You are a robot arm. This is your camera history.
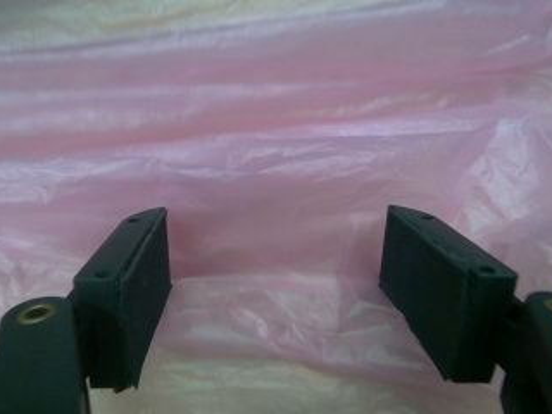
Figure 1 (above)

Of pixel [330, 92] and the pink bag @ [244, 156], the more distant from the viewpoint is pixel [330, 92].
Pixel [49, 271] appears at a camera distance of 112 mm.
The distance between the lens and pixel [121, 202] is 125 mm.
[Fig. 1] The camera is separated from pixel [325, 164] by 131 mm.
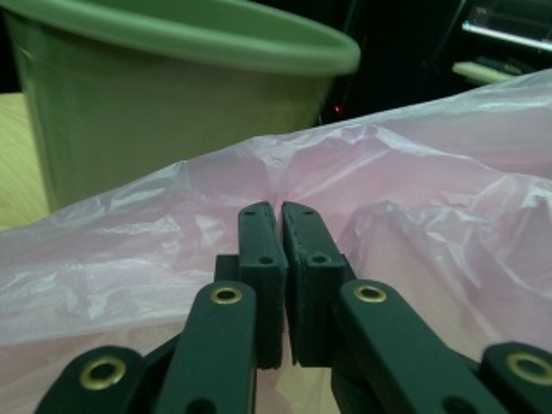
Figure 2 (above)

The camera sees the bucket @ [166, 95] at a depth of 172 mm.
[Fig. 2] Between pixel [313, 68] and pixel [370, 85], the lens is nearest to pixel [313, 68].
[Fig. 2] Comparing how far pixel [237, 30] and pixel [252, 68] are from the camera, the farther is pixel [237, 30].
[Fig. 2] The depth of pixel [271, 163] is 161 mm.
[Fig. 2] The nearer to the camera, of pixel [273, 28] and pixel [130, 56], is pixel [130, 56].
